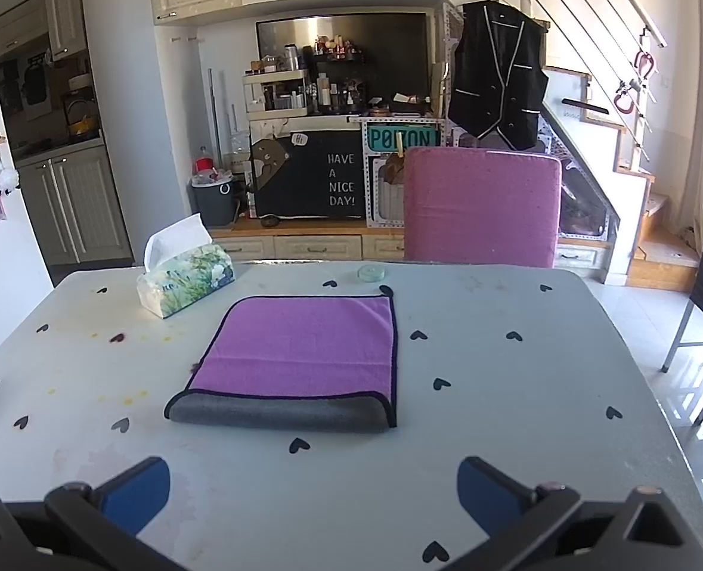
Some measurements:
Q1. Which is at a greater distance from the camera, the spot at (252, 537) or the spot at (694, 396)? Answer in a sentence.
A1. In terms of distance to the camera, between the spot at (252, 537) and the spot at (694, 396) the larger belongs to the spot at (694, 396).

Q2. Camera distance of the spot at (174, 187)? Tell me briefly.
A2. The spot at (174, 187) sits 2.34m from the camera.

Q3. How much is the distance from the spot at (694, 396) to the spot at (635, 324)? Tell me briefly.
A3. The spot at (694, 396) and the spot at (635, 324) are 0.56m apart.

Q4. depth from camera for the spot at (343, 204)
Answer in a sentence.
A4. The spot at (343, 204) has a depth from the camera of 2.41m.

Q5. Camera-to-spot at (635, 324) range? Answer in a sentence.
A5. Along the camera's viewing axis, the spot at (635, 324) is 2.03m out.

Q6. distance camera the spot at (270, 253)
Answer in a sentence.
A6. Seen from the camera, the spot at (270, 253) lies at a depth of 2.50m.

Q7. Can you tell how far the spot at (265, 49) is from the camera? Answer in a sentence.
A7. The camera sees the spot at (265, 49) at a depth of 2.34m.

